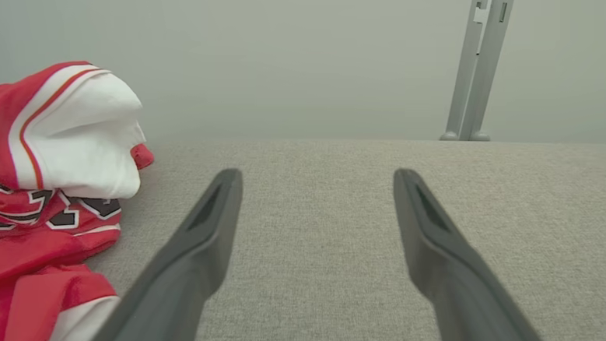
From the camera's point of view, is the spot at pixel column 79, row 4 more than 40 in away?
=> no
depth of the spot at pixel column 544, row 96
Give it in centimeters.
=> around 77.3 cm
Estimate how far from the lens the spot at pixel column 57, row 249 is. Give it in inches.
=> around 9.8 in
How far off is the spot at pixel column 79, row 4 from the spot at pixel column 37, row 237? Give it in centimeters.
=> around 58.4 cm
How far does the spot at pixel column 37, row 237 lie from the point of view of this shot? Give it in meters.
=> around 0.254 m
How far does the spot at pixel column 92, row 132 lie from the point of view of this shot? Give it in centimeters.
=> around 29.6 cm
